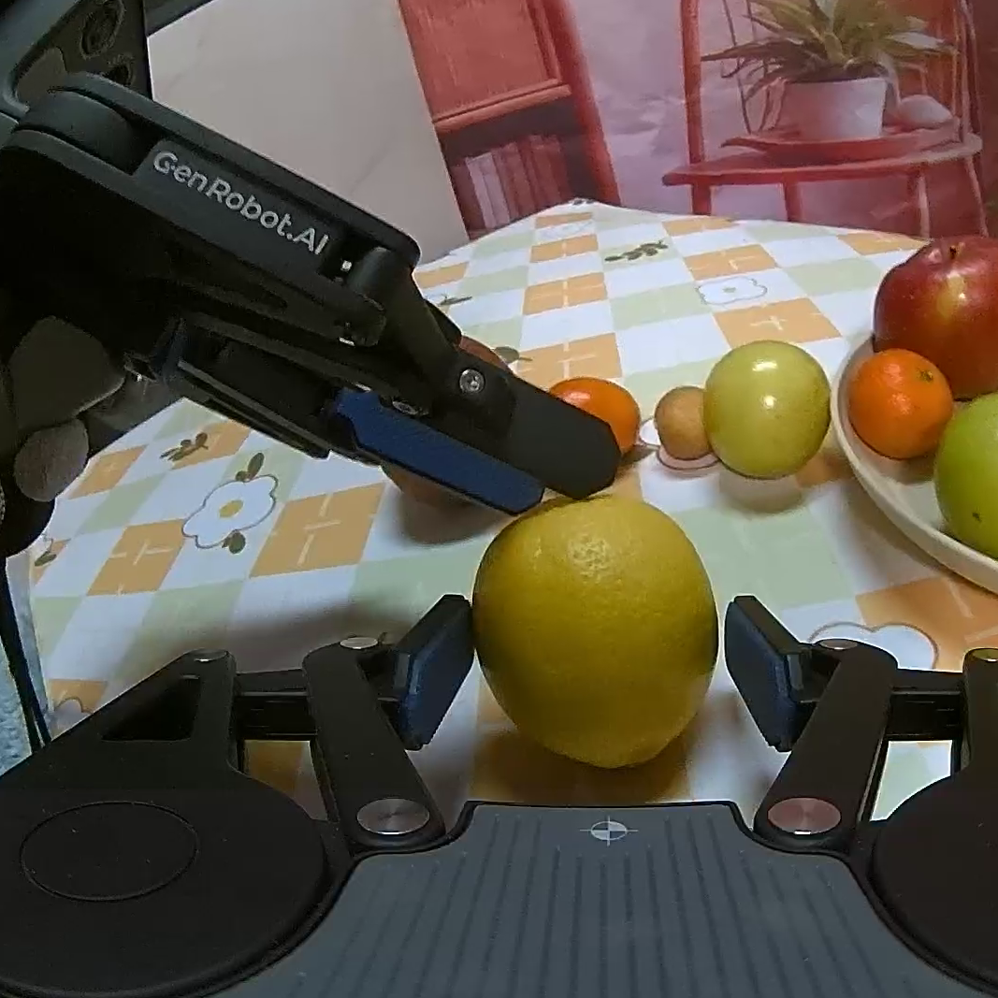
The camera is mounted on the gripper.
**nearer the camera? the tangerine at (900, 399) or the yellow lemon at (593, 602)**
the yellow lemon

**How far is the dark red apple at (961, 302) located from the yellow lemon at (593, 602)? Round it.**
roughly 17 centimetres

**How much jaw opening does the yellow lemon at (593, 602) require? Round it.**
roughly 4 centimetres

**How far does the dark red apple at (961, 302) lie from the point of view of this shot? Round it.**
roughly 21 centimetres

